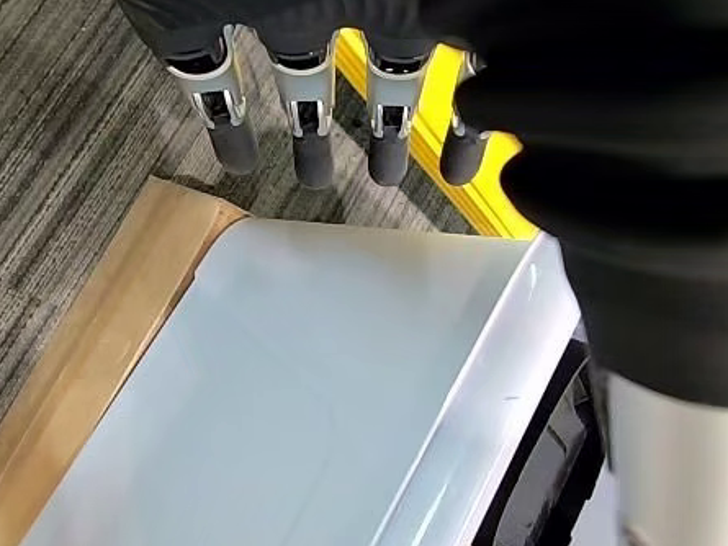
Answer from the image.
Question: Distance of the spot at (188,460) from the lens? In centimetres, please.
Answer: Estimated at 27.9 cm.

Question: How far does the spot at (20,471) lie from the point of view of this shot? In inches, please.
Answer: I'd say 16.6 in.

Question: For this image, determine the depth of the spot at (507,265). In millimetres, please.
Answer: That's 204 mm.

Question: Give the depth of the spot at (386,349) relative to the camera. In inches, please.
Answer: 8.8 in, roughly.

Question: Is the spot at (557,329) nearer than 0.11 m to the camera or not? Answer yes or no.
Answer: No.

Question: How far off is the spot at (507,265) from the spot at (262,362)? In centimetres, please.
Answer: Looks like 14.8 cm.

